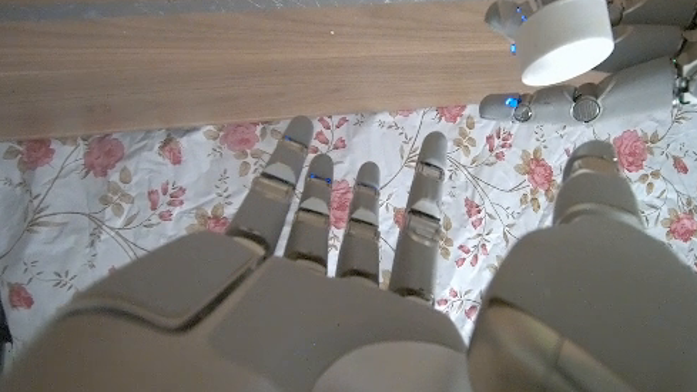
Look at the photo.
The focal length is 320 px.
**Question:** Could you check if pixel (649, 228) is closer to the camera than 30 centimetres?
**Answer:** No.

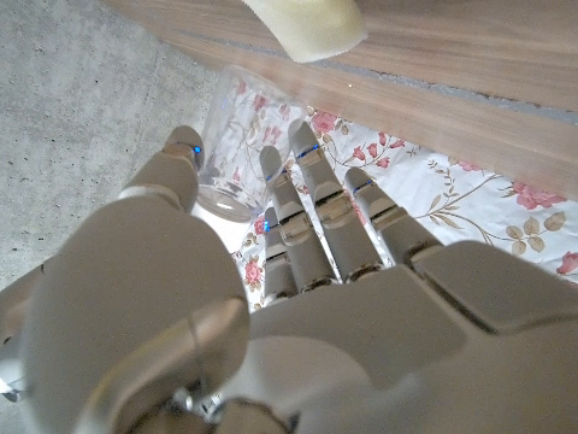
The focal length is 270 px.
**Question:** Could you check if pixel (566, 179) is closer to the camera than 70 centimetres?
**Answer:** Yes.

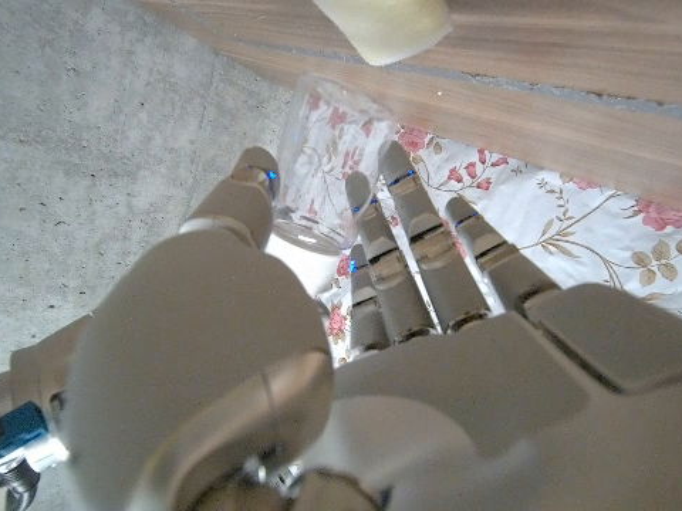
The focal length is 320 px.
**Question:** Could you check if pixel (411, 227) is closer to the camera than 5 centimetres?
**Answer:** No.

